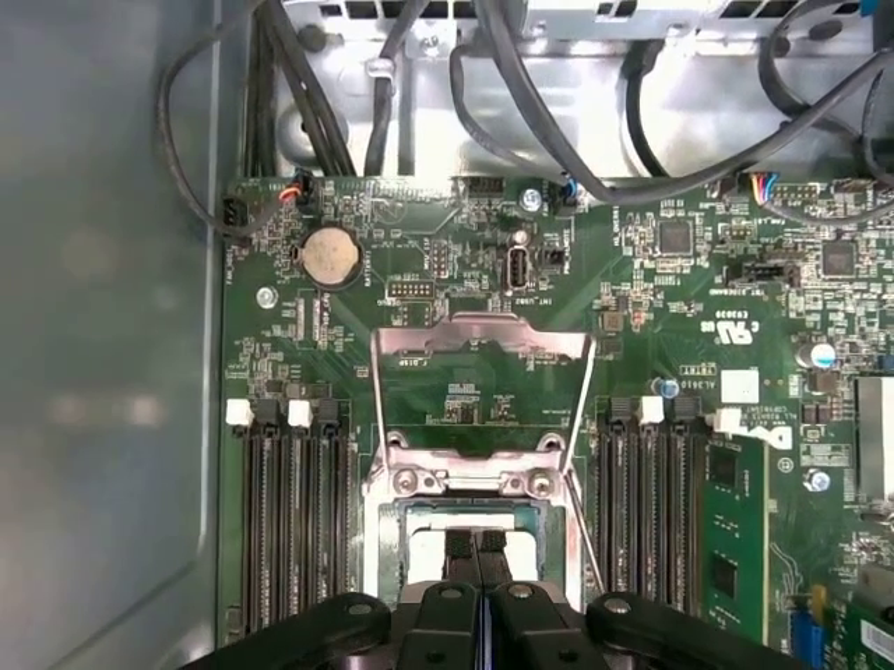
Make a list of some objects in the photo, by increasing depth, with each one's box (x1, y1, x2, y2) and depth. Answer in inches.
1. black cable: [448, 45, 567, 184]; 5.9 in
2. black cable: [475, 0, 894, 205]; 5.9 in
3. blue connector: [791, 610, 826, 670]; 7.2 in
4. black cable: [759, 0, 859, 151]; 7.3 in
5. green motherboard: [219, 177, 894, 669]; 7.4 in
6. black memory slot: [637, 426, 658, 599]; 7.4 in
7. black memory slot: [684, 430, 705, 616]; 7.4 in
8. black cable: [860, 73, 894, 187]; 7.4 in
9. metal CPU socket bracket: [363, 313, 602, 607]; 7.5 in
10. black memory slot: [666, 424, 689, 611]; 7.5 in
11. black memory slot: [655, 442, 676, 603]; 7.5 in
12. black memory slot: [609, 422, 629, 590]; 7.5 in
13. black memory slot: [626, 422, 643, 593]; 7.5 in
14. black memory slot: [293, 430, 318, 613]; 7.6 in
15. black memory slot: [595, 424, 615, 585]; 7.6 in
16. black cable: [620, 40, 669, 177]; 8.0 in
17. black cable: [263, 0, 356, 176]; 8.2 in
18. black cable: [258, 0, 341, 176]; 8.3 in
19. black cable: [365, 0, 429, 176]; 8.5 in

